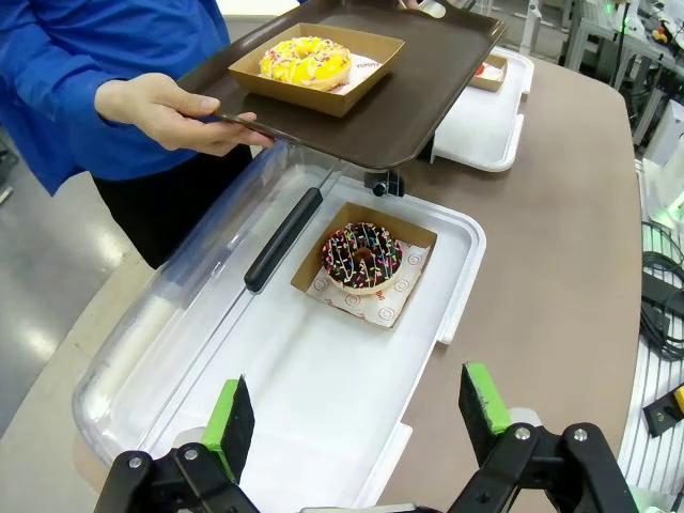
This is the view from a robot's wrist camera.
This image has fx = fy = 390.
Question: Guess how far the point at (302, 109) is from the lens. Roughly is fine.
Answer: 36 centimeters.

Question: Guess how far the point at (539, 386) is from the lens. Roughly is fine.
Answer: 39 centimeters.

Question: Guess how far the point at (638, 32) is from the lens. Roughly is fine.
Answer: 131 centimeters.

